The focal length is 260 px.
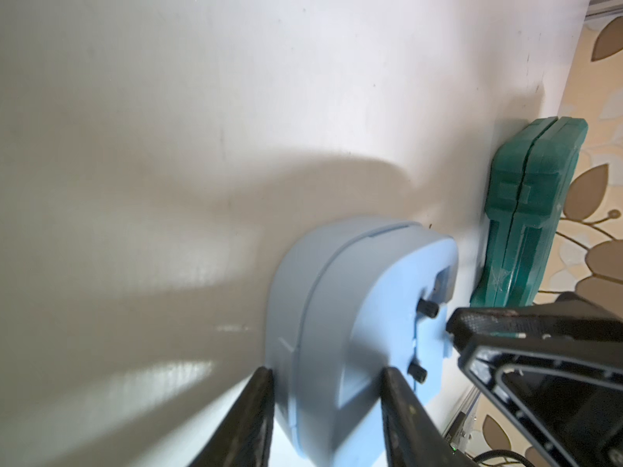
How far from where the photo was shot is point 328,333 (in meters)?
0.079

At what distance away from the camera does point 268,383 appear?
87 mm

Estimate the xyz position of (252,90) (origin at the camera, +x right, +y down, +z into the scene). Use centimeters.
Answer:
(-1.5, -3.6, 7.1)

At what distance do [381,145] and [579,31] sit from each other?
2.022ft

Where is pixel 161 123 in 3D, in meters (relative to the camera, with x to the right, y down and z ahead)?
(-0.034, -0.023, 0.061)

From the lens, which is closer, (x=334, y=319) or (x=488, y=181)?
(x=334, y=319)

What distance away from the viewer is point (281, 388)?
0.091 metres

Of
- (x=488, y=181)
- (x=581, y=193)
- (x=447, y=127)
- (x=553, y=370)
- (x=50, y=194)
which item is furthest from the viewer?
(x=581, y=193)

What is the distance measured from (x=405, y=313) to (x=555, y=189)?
225 mm

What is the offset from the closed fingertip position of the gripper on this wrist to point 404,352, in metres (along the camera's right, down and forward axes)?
(0.032, -0.005, 0.010)

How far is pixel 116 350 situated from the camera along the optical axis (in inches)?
2.74

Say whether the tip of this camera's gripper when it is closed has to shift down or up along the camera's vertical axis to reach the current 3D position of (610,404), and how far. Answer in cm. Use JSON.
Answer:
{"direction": "down", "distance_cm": 2.4}

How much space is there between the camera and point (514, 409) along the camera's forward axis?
127 mm

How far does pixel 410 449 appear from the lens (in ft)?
0.202

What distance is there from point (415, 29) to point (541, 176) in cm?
19.7

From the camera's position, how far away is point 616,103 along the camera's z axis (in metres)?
0.456

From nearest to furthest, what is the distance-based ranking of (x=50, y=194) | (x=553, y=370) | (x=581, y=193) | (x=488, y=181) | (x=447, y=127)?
1. (x=50, y=194)
2. (x=553, y=370)
3. (x=447, y=127)
4. (x=488, y=181)
5. (x=581, y=193)

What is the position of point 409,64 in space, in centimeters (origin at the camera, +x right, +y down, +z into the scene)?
(4.3, -7.0, 11.2)

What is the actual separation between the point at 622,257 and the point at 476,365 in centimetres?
60.3

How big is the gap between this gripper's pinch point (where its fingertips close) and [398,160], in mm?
96

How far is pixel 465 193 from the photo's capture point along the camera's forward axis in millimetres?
216

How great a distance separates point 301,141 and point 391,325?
0.221 ft

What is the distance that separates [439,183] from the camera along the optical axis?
167 millimetres

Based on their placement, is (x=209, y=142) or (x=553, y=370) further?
(x=553, y=370)

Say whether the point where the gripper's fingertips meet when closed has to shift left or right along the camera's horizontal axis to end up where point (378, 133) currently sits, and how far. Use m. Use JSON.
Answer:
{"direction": "right", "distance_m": 0.023}

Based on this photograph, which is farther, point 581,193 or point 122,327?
point 581,193

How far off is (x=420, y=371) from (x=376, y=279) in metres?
0.062
